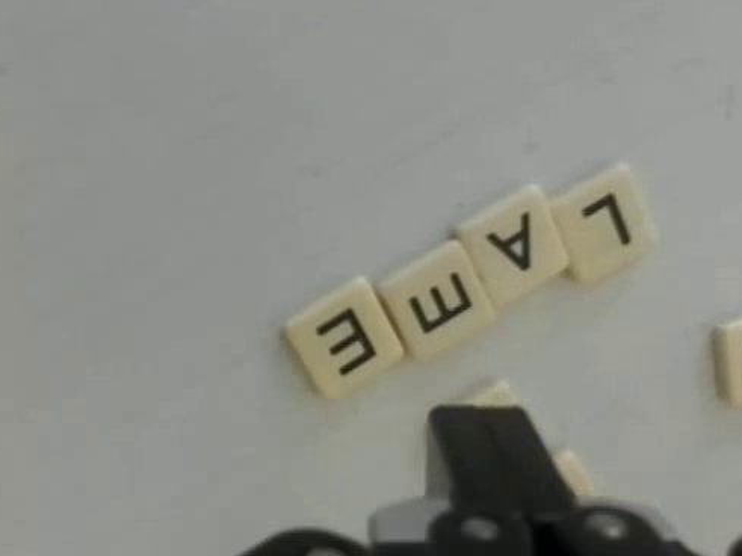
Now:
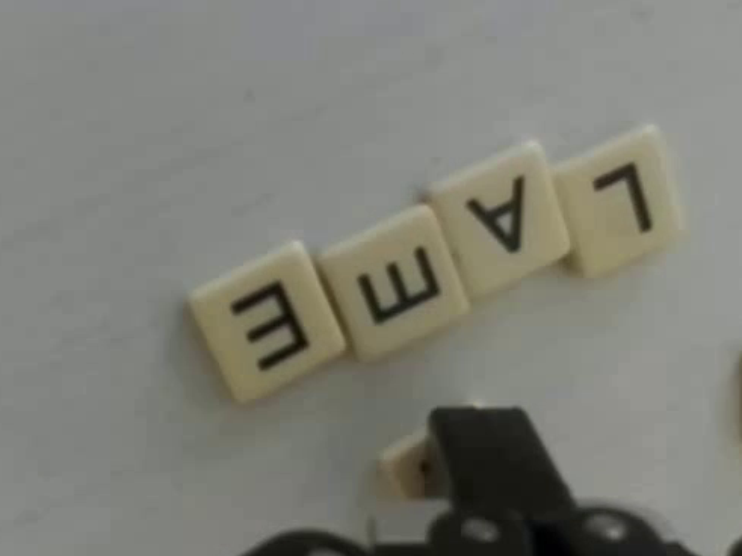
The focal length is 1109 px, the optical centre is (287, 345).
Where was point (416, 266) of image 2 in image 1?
[452, 287]
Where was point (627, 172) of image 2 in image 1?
[608, 201]
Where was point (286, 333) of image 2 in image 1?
[358, 346]
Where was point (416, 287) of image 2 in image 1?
[453, 303]
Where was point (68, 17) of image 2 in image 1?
[184, 131]
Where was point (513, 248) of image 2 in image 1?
[524, 267]
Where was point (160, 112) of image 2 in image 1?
[254, 192]
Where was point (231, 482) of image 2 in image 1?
[324, 461]
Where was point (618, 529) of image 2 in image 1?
on the gripper
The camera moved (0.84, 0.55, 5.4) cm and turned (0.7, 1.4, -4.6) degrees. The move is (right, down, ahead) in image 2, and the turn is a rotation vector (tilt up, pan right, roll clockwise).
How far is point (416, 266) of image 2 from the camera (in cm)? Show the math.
Match in image 1: (452, 287)
Lens distortion: small
Without the rotation = (452, 287) rotated by (-0.7, -1.4, 4.6) degrees = (428, 313)
Shift in y = 313 - 266 = 47 px
Pixels from centre = 313 - 345 = -32 px
Depth = (focal length * move down - pixels from centre * move ahead) / shift = (1109 * 0.55 - (-32) * 5.4) / 47 = (609.95 - (-172.8)) / 47 = 782.75 / 47 = 16.7 cm
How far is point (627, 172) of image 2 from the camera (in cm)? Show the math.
Match in image 1: (608, 201)
Lens distortion: small
Without the rotation = (608, 201) rotated by (-0.7, -1.4, 4.6) degrees = (588, 241)
Shift in y = 241 - 172 = 69 px
Pixels from centre = 241 - 345 = -104 px
Depth = (focal length * move down - pixels from centre * move ahead) / shift = (1109 * 0.55 - (-104) * 5.4) / 69 = (609.95 - (-561.6)) / 69 = 1171.55 / 69 = 17.0 cm
